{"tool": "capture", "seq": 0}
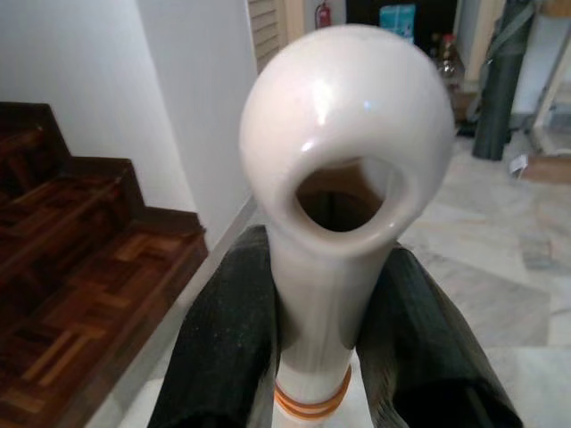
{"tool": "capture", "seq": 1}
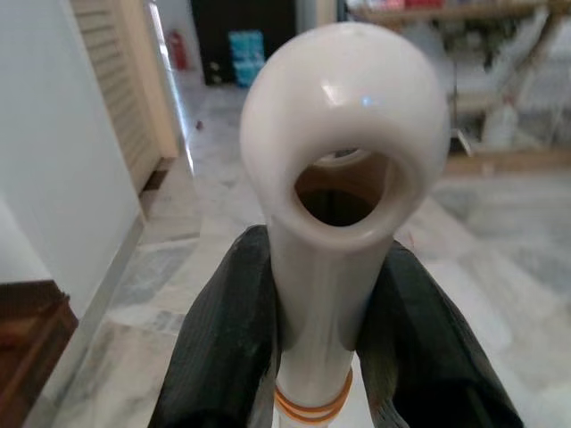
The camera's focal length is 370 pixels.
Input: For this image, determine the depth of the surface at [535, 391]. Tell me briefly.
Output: The depth is 807 mm.
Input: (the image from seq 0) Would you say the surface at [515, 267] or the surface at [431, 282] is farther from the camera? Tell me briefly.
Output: the surface at [515, 267]
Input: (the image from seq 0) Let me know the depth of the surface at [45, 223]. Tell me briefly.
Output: It's roughly 873 mm from the lens.
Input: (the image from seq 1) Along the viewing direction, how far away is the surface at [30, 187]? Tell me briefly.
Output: Roughly 835 mm from the viewpoint.
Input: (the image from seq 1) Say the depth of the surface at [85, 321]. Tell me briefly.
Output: Looks like 968 mm.
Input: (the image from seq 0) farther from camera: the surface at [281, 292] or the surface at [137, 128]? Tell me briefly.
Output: That would be the surface at [137, 128].
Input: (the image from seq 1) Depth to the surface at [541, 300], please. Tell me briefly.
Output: 1001 mm from the camera.
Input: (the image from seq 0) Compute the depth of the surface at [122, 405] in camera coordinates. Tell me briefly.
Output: Around 803 mm.
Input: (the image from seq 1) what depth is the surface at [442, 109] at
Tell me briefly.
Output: Somewhere near 70 mm.
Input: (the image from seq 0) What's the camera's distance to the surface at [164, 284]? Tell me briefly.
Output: 896 mm, roughly.
